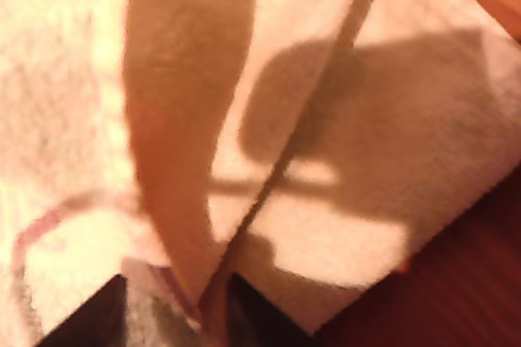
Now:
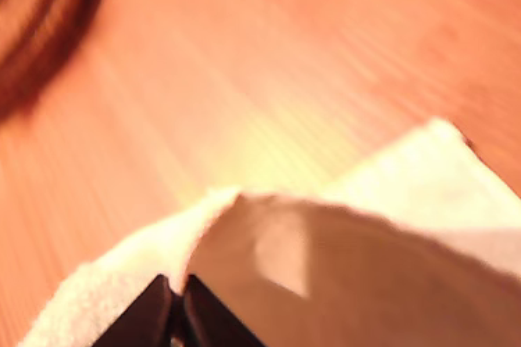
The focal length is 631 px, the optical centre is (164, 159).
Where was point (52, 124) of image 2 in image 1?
out of view
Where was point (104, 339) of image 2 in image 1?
on the gripper
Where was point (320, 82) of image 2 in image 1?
out of view
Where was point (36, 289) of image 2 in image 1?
out of view
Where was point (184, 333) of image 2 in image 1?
on the gripper
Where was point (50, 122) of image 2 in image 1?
out of view
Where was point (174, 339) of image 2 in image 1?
on the gripper
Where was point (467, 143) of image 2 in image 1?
out of view
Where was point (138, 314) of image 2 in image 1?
on the gripper
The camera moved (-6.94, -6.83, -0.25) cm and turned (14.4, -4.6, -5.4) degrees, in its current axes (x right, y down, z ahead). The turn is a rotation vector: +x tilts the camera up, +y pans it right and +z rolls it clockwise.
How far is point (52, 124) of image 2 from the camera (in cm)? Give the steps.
Same point in image 1: out of view, so can't triangulate
Depth ≈ 40.7 cm
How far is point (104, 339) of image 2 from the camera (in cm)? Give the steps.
Same point in image 1: it moves with the camera, so can't triangulate
Depth ≈ 10.0 cm
